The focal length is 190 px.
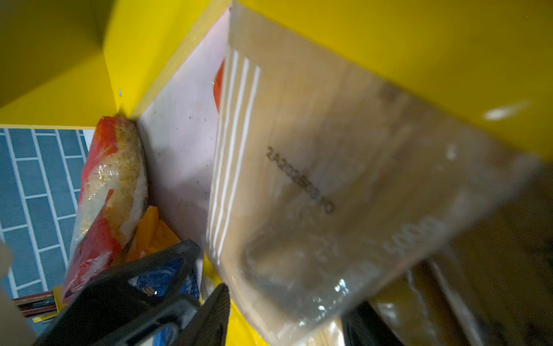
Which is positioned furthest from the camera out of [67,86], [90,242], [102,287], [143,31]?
[67,86]

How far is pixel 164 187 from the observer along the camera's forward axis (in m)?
0.259

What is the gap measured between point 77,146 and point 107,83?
0.437 m

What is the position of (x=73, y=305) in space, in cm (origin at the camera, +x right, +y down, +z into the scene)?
(-12.8, 7.2, 12.0)

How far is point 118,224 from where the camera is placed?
20.0 centimetres

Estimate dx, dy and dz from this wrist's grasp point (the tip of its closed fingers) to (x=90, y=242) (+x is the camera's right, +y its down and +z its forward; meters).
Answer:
(-0.172, 0.003, 0.083)

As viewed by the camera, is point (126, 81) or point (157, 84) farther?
point (126, 81)

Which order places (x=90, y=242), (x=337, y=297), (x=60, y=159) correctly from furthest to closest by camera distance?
(x=60, y=159) > (x=90, y=242) > (x=337, y=297)

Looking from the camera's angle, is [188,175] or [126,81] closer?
[188,175]

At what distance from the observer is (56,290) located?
0.359 meters

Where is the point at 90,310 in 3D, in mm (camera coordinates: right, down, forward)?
(-128, 82, 130)

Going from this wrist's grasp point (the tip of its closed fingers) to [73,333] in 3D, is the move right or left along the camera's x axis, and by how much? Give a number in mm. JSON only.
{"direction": "left", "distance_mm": 120}

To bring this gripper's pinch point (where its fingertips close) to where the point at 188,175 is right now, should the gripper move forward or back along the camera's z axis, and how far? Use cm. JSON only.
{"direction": "forward", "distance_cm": 12.0}

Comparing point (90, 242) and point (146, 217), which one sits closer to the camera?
point (90, 242)

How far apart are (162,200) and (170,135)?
9.2 centimetres

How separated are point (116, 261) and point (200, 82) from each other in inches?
7.37

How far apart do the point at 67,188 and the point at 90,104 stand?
1.399 feet

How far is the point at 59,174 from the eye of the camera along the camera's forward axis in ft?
1.706

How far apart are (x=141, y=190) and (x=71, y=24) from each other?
0.229 meters

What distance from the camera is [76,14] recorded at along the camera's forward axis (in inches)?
10.34

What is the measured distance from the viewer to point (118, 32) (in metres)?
0.241

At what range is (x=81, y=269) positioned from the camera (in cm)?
17.8

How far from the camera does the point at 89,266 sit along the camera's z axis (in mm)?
176

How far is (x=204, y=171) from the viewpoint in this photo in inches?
7.58

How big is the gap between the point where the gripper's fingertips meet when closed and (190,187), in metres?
0.162

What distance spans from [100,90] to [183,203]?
205mm

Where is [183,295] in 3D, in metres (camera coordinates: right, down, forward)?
(-0.050, 0.055, 0.099)
